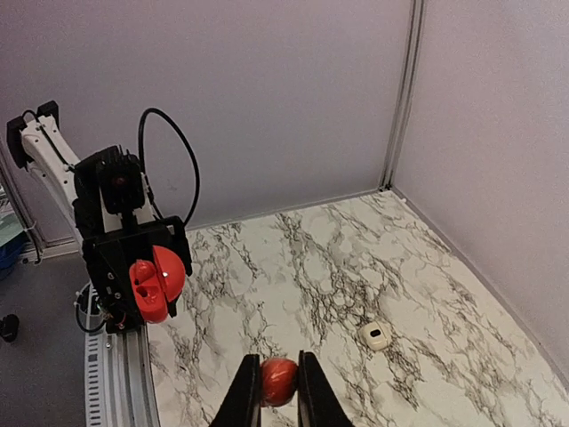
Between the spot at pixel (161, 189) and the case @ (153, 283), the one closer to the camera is the case @ (153, 283).
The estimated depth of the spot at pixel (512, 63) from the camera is 43.8 centimetres.
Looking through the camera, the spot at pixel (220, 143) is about 68.4 centimetres away.
